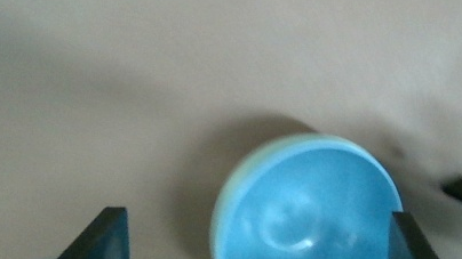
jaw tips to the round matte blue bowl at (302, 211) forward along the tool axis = 164 millimeters.
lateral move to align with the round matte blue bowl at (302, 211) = Right: 21 millimeters.
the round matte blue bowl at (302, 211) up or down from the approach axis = Down.
